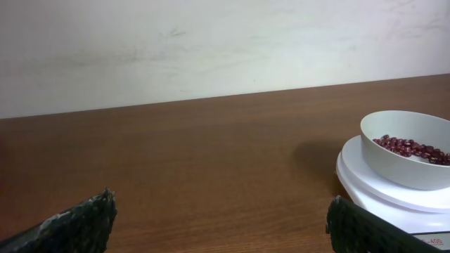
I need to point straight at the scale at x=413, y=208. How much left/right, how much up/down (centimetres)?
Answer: right by 20.7 cm / down by 11.7 cm
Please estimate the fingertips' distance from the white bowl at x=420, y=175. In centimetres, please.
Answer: 25.1 cm
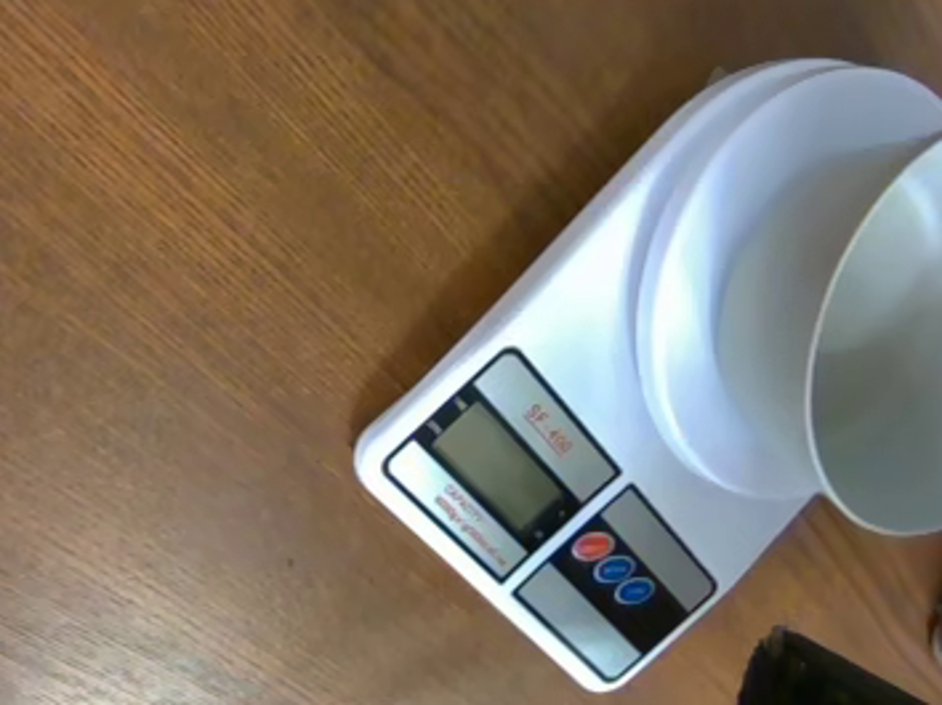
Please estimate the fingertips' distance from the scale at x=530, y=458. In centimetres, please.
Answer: 19.2 cm
